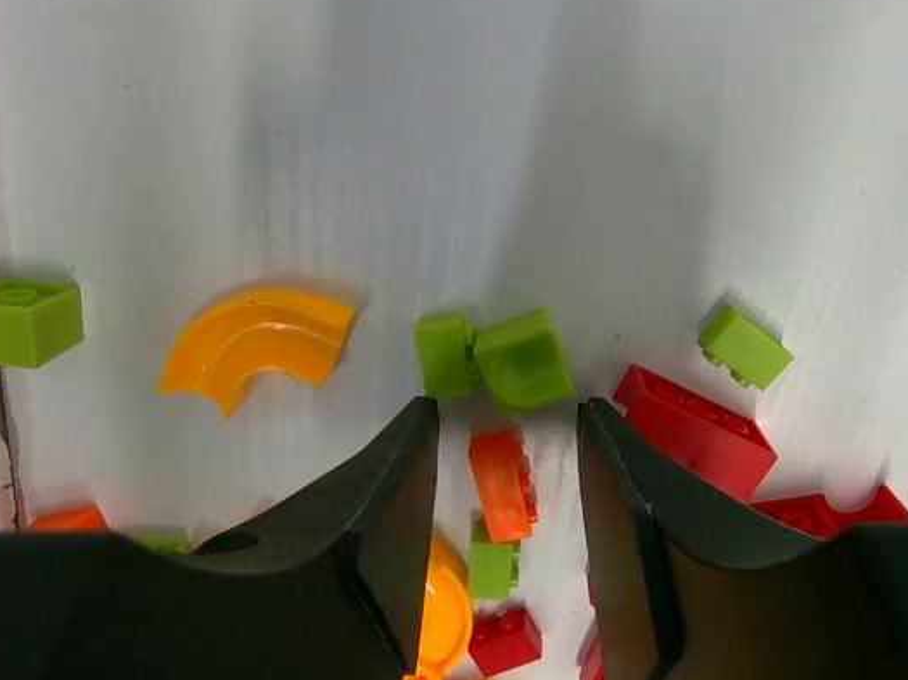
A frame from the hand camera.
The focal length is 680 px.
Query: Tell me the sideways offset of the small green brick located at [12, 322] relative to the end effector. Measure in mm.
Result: Left 96 millimetres.
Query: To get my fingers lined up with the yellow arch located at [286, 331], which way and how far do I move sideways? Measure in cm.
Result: Left 4.5 centimetres.
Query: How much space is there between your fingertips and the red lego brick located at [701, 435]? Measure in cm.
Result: 4.1 centimetres.
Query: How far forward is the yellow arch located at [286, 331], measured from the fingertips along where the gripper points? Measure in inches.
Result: 0.3 inches.
